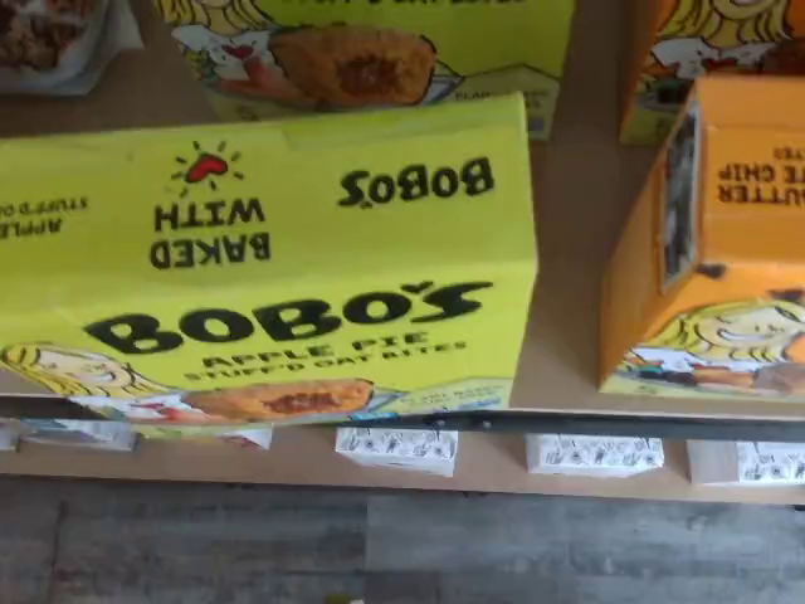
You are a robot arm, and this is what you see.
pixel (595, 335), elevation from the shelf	0 millimetres
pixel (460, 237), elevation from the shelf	152 millimetres
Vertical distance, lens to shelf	320 millimetres
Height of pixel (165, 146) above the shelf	155 millimetres
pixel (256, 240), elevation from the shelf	154 millimetres
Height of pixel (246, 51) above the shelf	63 millimetres
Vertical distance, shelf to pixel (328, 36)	74 millimetres
